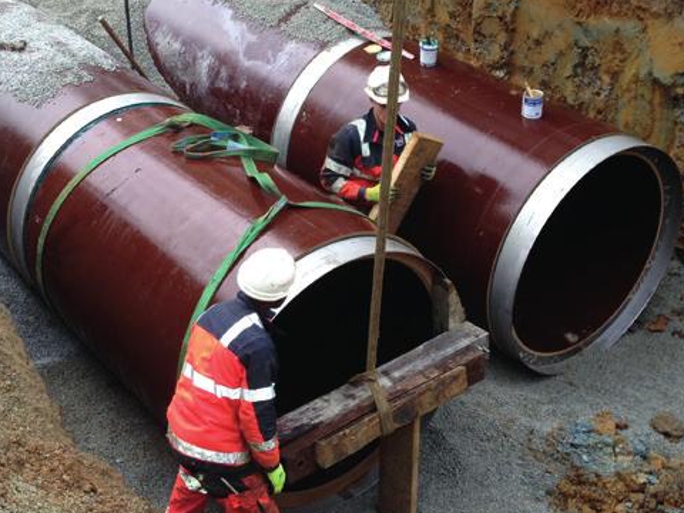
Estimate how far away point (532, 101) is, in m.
5.43
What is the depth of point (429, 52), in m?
5.93
